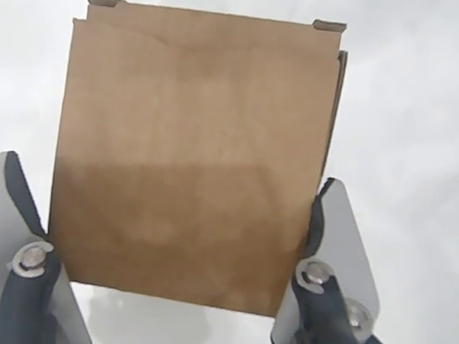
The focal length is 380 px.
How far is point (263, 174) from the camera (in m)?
0.107
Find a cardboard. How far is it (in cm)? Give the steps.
Position in the image: (197, 122)
Edges: (174, 299), (213, 14)
Span in the image = sqrt((213 - 174)^2 + (299 - 14)^2) = 288 px
True span: about 8.3 cm
Distance from the camera = focal length * true span / span in the image = 380 * 8.3 / 288 = 11.0 cm
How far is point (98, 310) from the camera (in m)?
0.187
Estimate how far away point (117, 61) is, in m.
0.111
